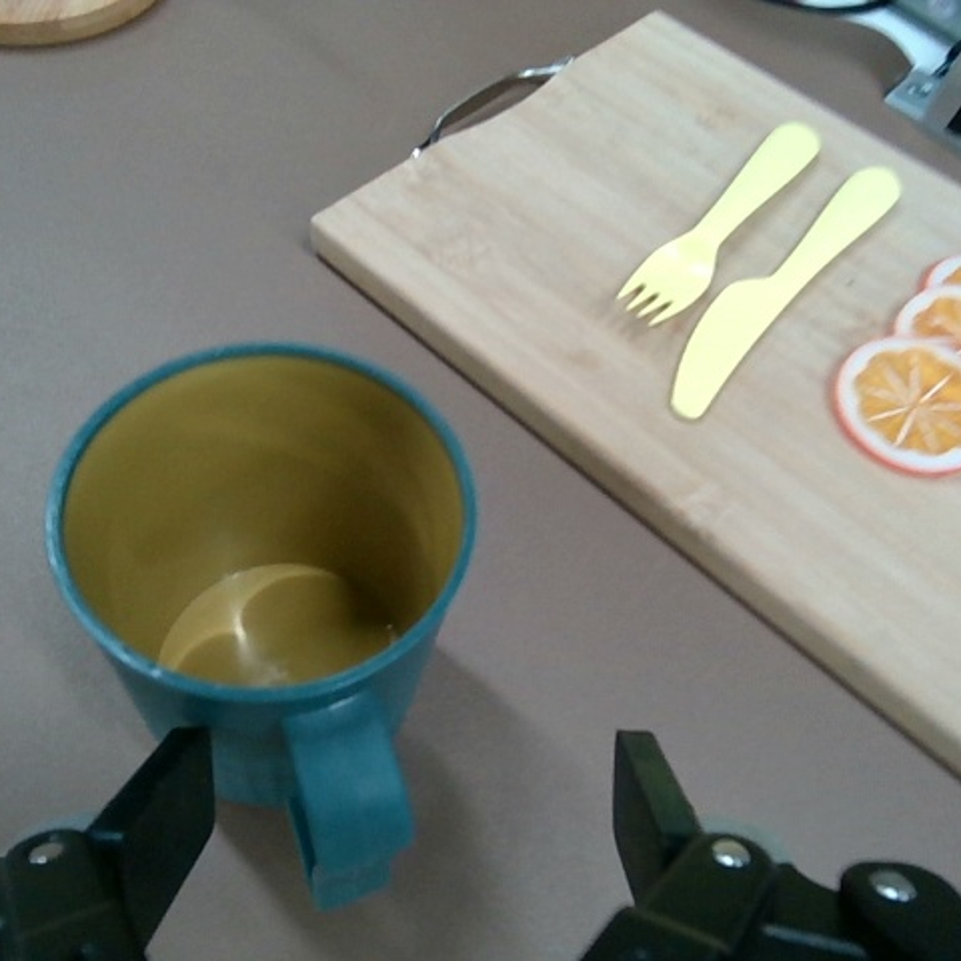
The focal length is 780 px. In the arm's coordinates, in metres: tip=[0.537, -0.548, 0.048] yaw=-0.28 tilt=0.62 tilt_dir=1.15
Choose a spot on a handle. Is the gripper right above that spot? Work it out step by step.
Handle: at (349, 809)
Spot straight below the gripper: (412, 782)
Offset right in the image ~ -0.011 m
Offset up in the image ~ -0.008 m
Image right, in the arm's axes = (cos(yaw), sin(yaw)) = (cos(-0.28), sin(-0.28)) = (0.961, -0.276)
Image up, in the arm's axes = (-sin(yaw), cos(yaw)) = (0.276, 0.961)
Move = offset right * image right + offset up * image up = -0.011 * (0.961, -0.276) + (-0.008) * (0.276, 0.961) = (-0.013, -0.005) m
Goal = tip + move = (0.537, -0.548) + (-0.013, -0.005) = (0.524, -0.553) m
Distance to move = sqrt((-0.013)**2 + (-0.005)**2) = 0.014 m
Lined up (within 0.02 m)? 0.014 < 0.02, so yes
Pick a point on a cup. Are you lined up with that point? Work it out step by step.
Cup: at (261, 515)
Spot straight below the gripper: (412, 782)
Offset right in the image ~ -0.043 m
Offset up in the image ~ 0.077 m
Image right, in the arm's axes = (cos(yaw), sin(yaw)) = (cos(-0.28), sin(-0.28)) = (0.961, -0.276)
Image up, in the arm's axes = (-sin(yaw), cos(yaw)) = (0.276, 0.961)
Move = offset right * image right + offset up * image up = -0.043 * (0.961, -0.276) + 0.077 * (0.276, 0.961) = (-0.020, 0.086) m
Goal = tip + move = (0.537, -0.548) + (-0.020, 0.086) = (0.517, -0.462) m
Distance to move = sqrt((-0.020)**2 + 0.086**2) = 0.088 m
Lined up (within 0.02 m)? 0.088 >= 0.02, so no
